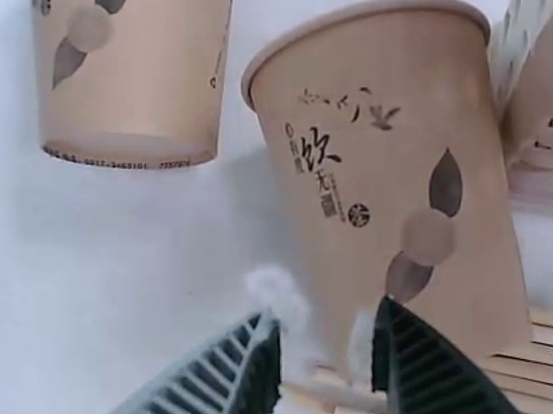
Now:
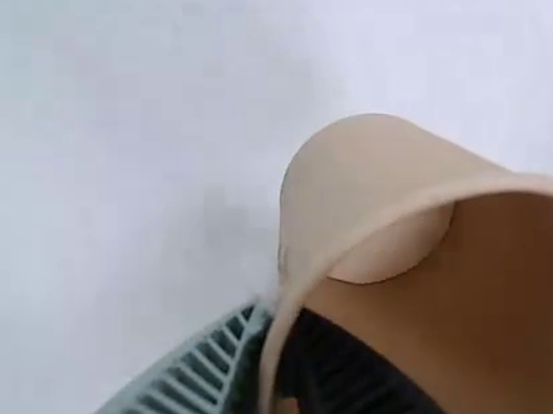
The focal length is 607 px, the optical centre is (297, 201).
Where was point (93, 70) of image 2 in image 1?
out of view
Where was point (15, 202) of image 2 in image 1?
out of view
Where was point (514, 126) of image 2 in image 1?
[85, 252]
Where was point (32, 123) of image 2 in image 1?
out of view
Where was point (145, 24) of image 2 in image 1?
out of view
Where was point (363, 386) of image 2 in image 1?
on the gripper
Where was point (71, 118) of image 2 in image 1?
out of view
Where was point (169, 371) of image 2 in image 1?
on the gripper
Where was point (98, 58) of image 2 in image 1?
out of view
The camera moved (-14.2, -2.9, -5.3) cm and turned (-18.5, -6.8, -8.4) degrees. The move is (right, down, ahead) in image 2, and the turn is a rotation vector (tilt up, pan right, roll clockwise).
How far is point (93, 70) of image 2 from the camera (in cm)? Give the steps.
Match in image 1: out of view, so can't triangulate
Estimated depth ≈ 29.7 cm
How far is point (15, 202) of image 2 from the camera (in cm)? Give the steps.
Match in image 1: out of view, so can't triangulate
Estimated depth ≈ 31.5 cm
